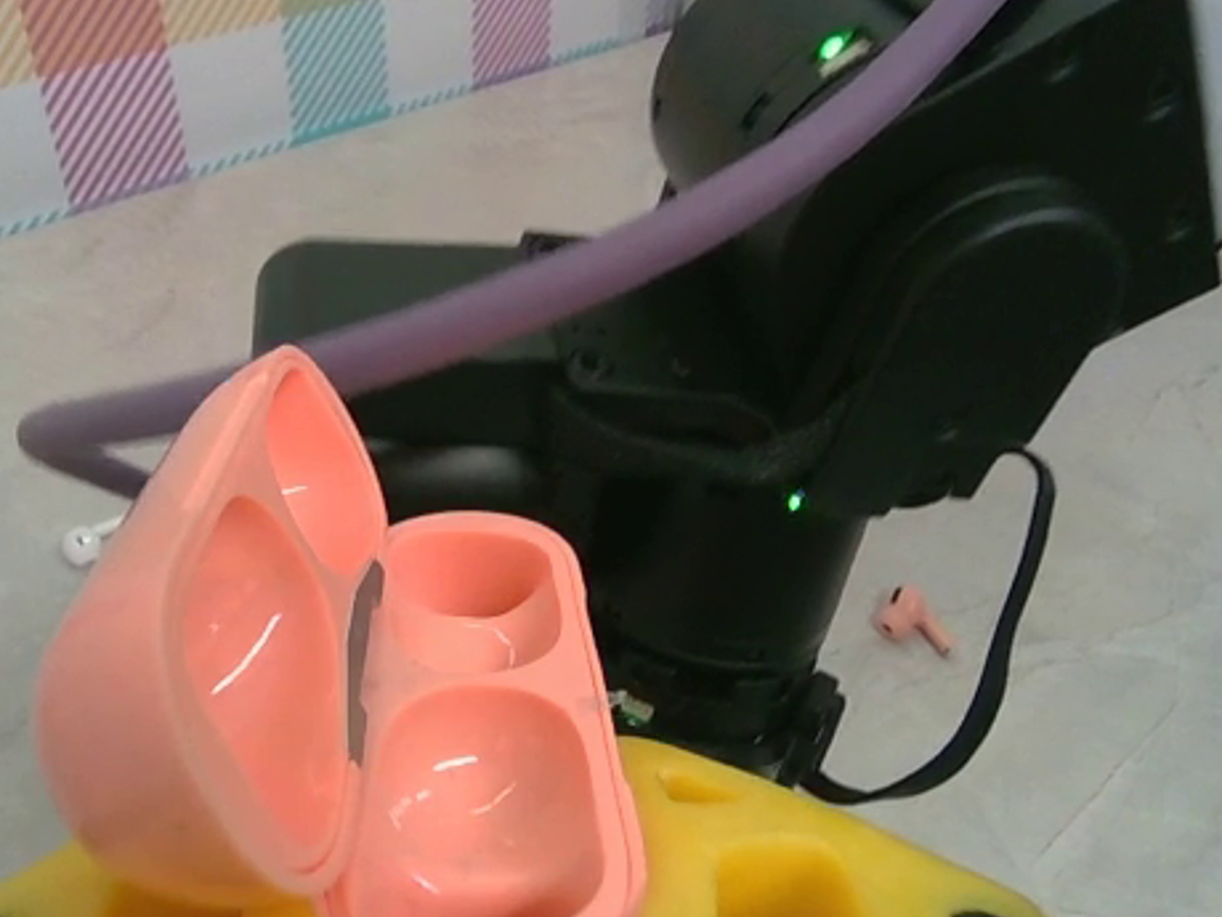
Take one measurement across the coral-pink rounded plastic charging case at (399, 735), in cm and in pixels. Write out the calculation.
Real size: about 3.9 cm
Edges: (106, 549), (640, 887)
Size in pixels = sqrt((640 - 106)^2 + (887 - 549)^2) = 632 px
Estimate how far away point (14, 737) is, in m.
0.370
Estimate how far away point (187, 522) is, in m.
0.066
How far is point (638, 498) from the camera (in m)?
0.196
